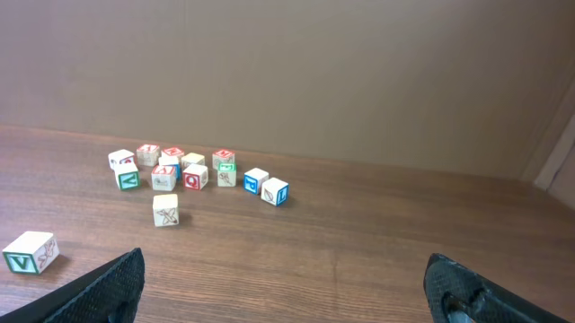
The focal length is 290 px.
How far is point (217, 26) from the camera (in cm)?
53.7
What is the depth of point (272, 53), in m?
0.55
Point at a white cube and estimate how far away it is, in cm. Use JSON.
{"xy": [32, 251], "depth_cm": 28.8}
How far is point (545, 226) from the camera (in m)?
0.48
